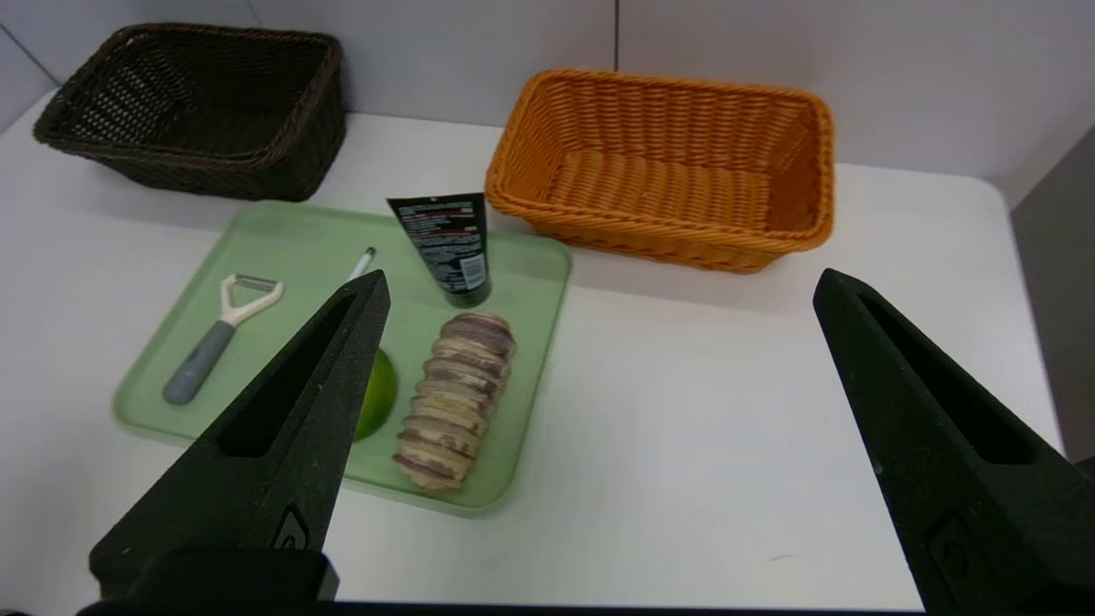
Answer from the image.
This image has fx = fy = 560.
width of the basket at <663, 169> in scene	0.176 meters.
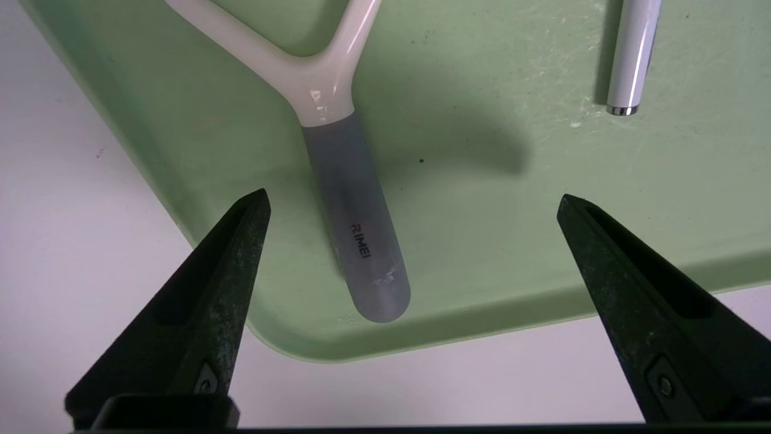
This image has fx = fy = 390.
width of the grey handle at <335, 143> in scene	0.019 meters.
